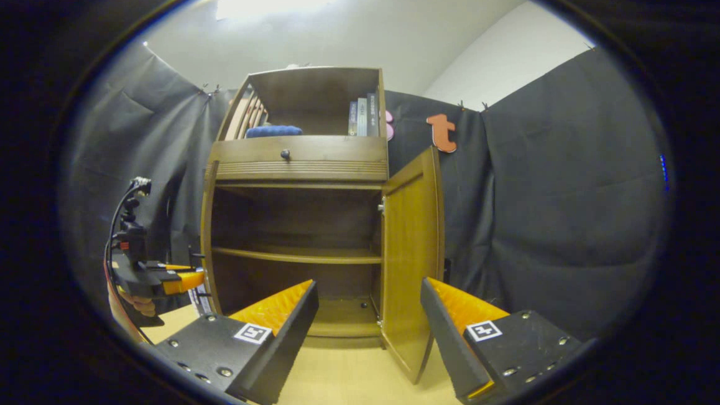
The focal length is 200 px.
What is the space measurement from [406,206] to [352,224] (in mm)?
519

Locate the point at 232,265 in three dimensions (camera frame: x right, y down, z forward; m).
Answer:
(-0.468, 0.263, 0.589)

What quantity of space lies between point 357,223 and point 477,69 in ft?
5.99

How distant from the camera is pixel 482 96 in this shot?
3.772 feet

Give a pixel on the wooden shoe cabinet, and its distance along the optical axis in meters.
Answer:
[299,157], 0.517 meters

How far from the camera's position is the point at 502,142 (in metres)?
0.92

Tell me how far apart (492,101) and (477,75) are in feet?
1.47

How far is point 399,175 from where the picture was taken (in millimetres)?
403

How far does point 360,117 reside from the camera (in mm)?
693

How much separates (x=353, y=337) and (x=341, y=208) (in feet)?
1.94

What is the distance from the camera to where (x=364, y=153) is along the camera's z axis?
0.54m

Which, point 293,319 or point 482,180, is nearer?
point 293,319

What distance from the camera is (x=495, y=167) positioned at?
972 millimetres

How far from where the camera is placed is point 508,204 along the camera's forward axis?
2.794 feet

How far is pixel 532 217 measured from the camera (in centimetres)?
69.3

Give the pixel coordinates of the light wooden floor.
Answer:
(342, 381)

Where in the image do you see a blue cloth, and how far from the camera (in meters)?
[273,130], 0.541 meters

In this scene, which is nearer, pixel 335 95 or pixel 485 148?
pixel 335 95

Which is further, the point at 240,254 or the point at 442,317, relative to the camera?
the point at 240,254

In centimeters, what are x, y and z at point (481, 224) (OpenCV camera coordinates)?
(66.4, 13.8, 94.2)
